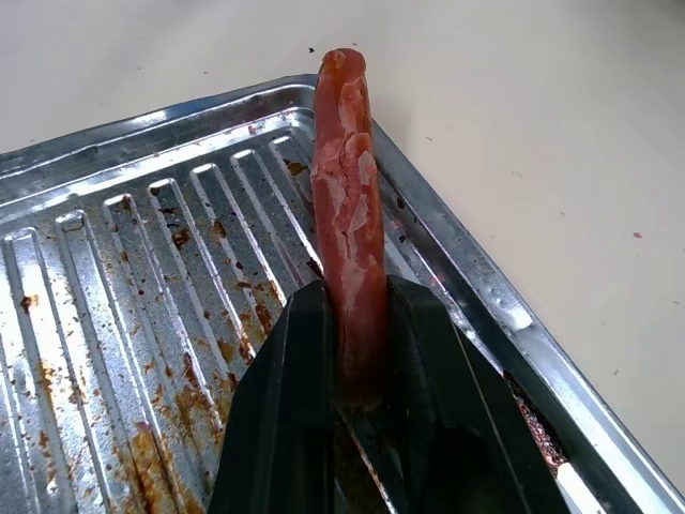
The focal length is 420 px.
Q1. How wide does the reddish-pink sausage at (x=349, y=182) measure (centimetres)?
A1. 1.5 cm

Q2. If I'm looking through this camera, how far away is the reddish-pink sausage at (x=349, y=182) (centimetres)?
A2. 9.9 cm

